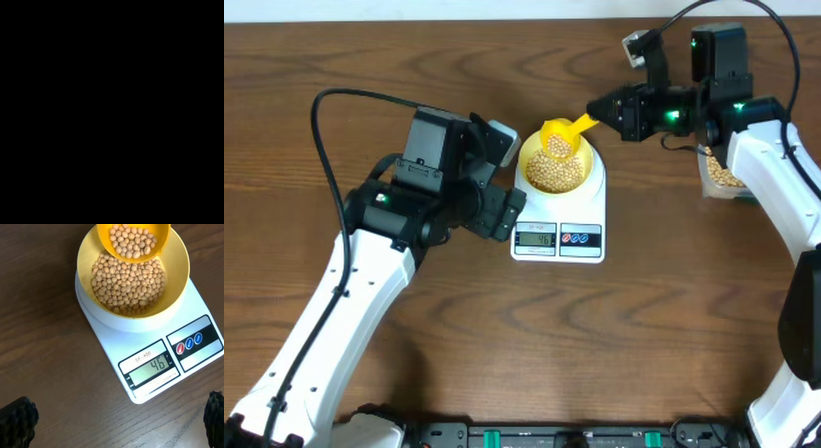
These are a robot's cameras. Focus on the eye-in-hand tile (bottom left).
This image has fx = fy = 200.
Q1. remaining fingertip advance to the bowl located at x=87, y=267 in mm? Don't use digits.
A1. One hundred sixty-nine millimetres

Q2. How should the TCP move vertically in its camera image, up or down, to point straight at the bowl located at x=87, y=267?
A2. Up

Q3. what sideways move puts the gripper in line with the bowl located at x=87, y=267 in mm? Don't use digits.
A3. Left thirty-eight millimetres

